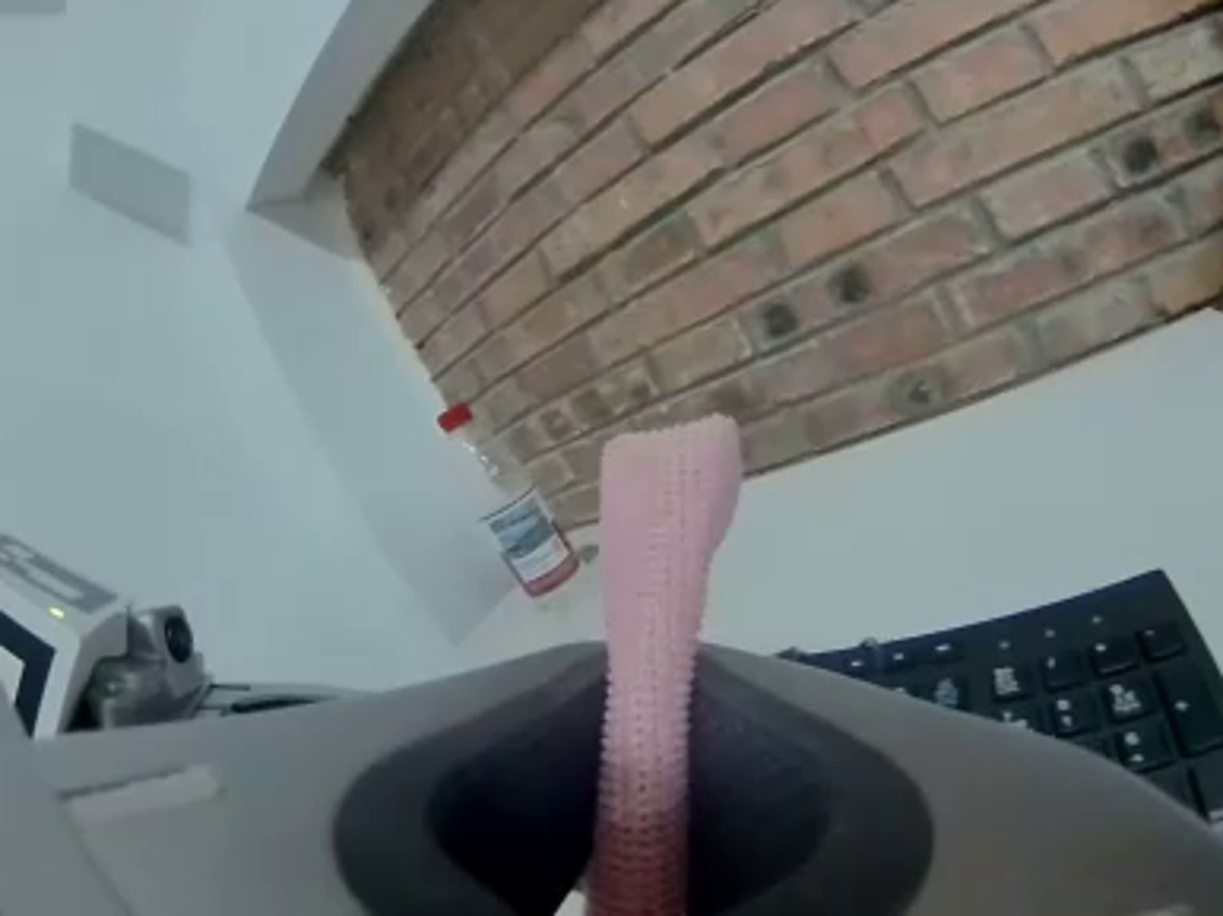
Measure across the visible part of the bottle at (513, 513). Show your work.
Actual size ≈ 18.8 cm
Endpoints: (450, 411), (557, 584)
Apparent size = √((557 - 450)² + (584 - 411)²) = 203 px
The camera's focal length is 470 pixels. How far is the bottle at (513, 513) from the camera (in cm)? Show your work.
Depth = focal length · actual size / apparent size = 470 · 18.8 / 203 = 43.5 cm
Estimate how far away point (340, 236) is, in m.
0.655
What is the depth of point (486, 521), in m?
0.414
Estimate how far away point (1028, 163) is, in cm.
31.3
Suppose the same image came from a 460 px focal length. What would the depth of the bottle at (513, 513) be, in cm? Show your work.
Depth = focal length · actual size / apparent size = 460 · 18.8 / 203 = 42.6 cm
